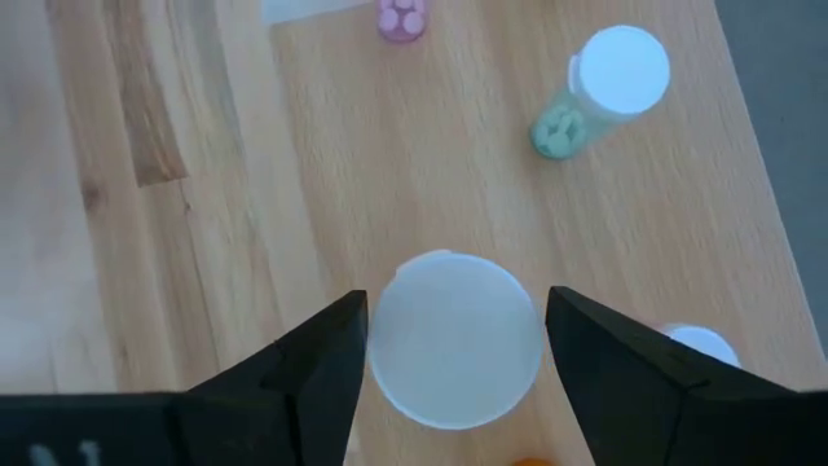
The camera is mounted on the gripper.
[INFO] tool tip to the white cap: 2 cm
